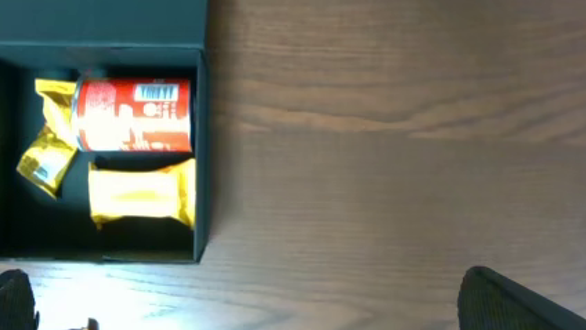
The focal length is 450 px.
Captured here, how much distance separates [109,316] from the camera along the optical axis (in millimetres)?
430

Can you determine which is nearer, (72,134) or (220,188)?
(72,134)

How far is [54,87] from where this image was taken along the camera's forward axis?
391mm

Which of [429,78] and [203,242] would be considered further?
[429,78]

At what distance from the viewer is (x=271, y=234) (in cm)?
45.0

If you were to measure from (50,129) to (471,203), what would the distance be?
1.375 feet

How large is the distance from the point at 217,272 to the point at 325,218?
0.391 ft

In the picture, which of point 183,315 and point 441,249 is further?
point 441,249

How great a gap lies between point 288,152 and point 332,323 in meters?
0.174

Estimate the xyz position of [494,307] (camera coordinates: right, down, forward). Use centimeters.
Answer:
(3.7, 2.6, 8.9)

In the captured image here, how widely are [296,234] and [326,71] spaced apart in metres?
0.167

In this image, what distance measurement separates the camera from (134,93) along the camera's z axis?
36.9 cm

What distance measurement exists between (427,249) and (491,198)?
0.083 metres

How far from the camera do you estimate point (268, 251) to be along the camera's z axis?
0.450m

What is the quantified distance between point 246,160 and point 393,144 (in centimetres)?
14.8

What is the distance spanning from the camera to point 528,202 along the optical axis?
48.2 cm

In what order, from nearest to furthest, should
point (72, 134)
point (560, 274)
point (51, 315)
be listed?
point (72, 134), point (51, 315), point (560, 274)

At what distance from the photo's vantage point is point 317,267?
1.495 feet

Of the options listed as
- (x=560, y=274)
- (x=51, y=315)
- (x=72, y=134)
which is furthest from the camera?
(x=560, y=274)

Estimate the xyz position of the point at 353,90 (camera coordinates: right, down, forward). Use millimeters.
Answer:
(59, -76, 462)

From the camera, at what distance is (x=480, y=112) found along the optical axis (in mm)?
477

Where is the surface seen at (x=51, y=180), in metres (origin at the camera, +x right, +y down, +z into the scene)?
(-0.225, 0.015, 0.396)

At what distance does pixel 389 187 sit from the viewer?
465mm
